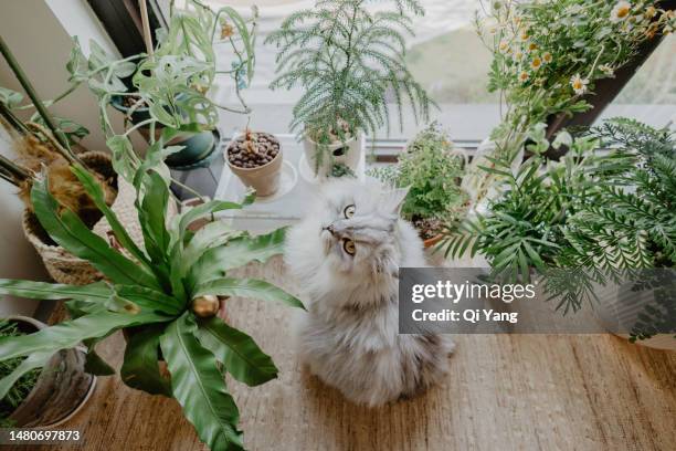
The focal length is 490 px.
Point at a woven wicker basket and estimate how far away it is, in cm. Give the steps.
Position in the image: (69, 261)
Edges: (49, 272), (125, 181)
Apparent size = √((125 − 49)² + (272 − 181)²) = 119 px
Actual size ≈ 22.6 cm
Distance from the camera = focal length × actual size / apparent size = 490 × 22.6 / 119 = 93.1 cm
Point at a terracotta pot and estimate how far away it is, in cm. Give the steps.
Position in the image: (261, 172)
Edges: (225, 156), (278, 180)
Apparent size = √((278 − 225)² + (180 − 156)²) = 58 px
Actual size ≈ 12.5 cm
Distance from the camera = focal length × actual size / apparent size = 490 × 12.5 / 58 = 105.6 cm
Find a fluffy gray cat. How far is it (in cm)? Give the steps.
Position in the image: (360, 295)
Edges: (338, 180), (382, 404)
Apparent size = √((382 − 338)² + (404 − 180)²) = 228 px
Actual size ≈ 39.1 cm
Distance from the camera = focal length × actual size / apparent size = 490 × 39.1 / 228 = 84.0 cm
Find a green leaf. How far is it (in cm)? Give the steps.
Position in the image: (85, 240)
Edges: (31, 197), (158, 287)
Apparent size = √((158 − 31)² + (287 − 197)²) = 156 px
Actual size ≈ 24.3 cm
Distance from the camera = focal length × actual size / apparent size = 490 × 24.3 / 156 = 76.3 cm
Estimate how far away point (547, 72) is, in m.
0.864
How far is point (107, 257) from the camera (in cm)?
78.5
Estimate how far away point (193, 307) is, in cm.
83.8
